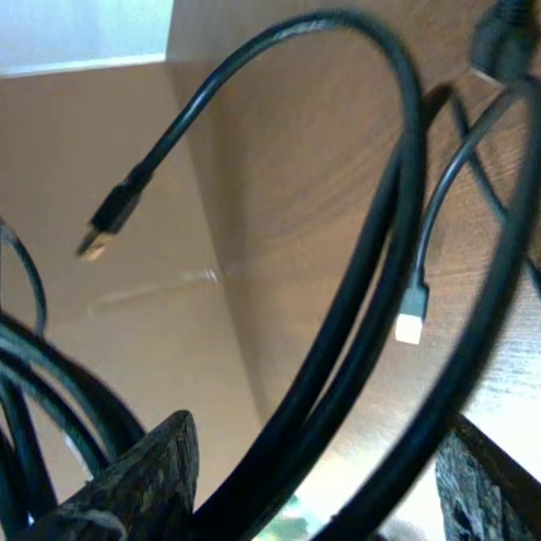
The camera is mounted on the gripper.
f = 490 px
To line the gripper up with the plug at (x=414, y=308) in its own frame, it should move 0.06 metres to the right and 0.09 metres down.
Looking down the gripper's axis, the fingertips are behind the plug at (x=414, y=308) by 0.22 metres.
